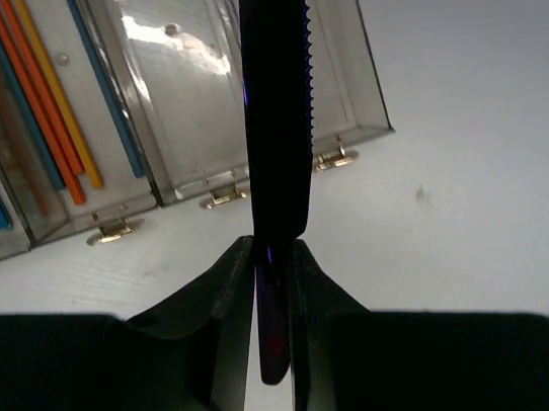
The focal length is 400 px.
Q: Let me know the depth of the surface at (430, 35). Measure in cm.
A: approx. 31.1 cm
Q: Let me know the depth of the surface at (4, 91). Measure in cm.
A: approx. 27.5 cm
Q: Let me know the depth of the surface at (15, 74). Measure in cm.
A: approx. 27.5 cm
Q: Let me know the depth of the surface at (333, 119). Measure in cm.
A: approx. 31.3 cm
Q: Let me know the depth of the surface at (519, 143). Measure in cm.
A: approx. 34.0 cm
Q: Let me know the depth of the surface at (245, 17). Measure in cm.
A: approx. 10.3 cm
